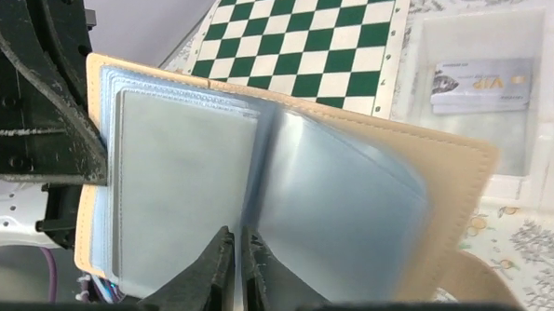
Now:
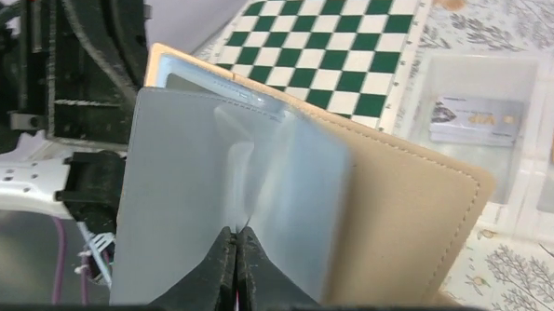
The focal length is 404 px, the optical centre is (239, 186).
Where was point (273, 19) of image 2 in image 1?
[250, 5]
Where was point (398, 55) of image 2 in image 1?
[387, 25]
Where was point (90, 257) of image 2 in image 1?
[90, 281]
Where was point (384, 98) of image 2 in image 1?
[377, 74]
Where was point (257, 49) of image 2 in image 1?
[237, 40]
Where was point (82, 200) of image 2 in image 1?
[64, 228]
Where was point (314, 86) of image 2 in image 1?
[301, 71]
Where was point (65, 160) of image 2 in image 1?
[43, 187]
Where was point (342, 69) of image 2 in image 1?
[329, 49]
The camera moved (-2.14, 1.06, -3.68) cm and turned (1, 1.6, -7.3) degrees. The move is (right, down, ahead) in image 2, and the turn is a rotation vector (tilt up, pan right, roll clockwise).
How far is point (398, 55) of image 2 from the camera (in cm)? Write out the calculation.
Match in image 1: (387, 25)
Lens distortion: small
Corrected for the turn = (387, 25) rotated by (-1, -1.6, 7.3) degrees = (392, 54)
Shift in x = 392 − 398 = -6 px, too small to triangulate
Depth by eye ≈ 55.6 cm
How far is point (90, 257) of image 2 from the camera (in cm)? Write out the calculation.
Match in image 1: (90, 281)
Lens distortion: small
Corrected for the turn = (90, 281) rotated by (-1, -1.6, 7.3) degrees = (65, 269)
Shift in x = 65 − 90 = -25 px
Pixels from centre = 65 − 239 = -174 px
Depth = (focal length × move right − pixels from centre × move ahead) / shift = (404 × (-2.14) − (-174) × (-3.68)) / (-25) = (-864.56 − 640.32) / (-25) = -1504.88 / (-25) = 60.2 cm
